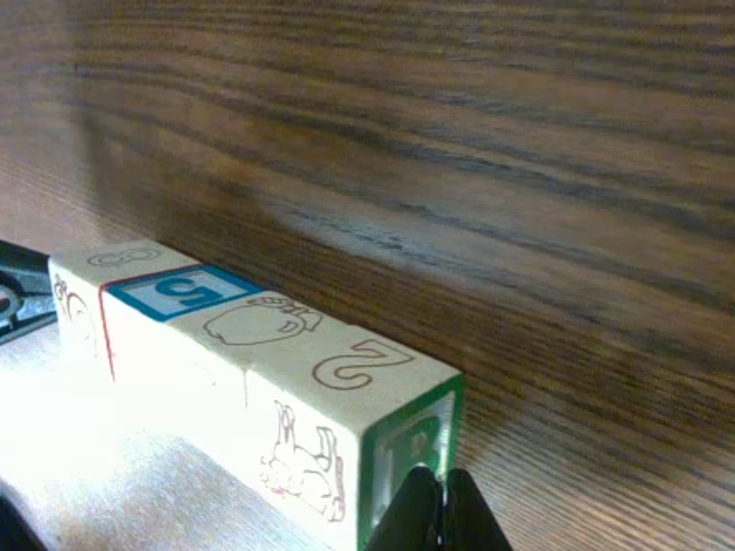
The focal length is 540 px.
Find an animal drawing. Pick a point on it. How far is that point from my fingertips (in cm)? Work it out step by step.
Where the fingertips would meet: pixel (435, 495), depth ≈ 9.5 cm
Animal drawing: pixel (269, 317), depth ≈ 12.6 cm
Forward = object depth - fingertip depth = 12.6 - 9.5 = 3.1 cm
Right of the fingertips ≈ -3.9 cm
Down from the fingertips ≈ -3.0 cm
Total distance = sqrt(forward^2 + right^2 + down^2) = sqrt(3.1^2 + (-3.9)^2 + (-3.0)^2) = 5.8 cm
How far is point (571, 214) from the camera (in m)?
0.09
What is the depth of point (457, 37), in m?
0.09
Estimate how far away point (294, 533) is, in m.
0.17
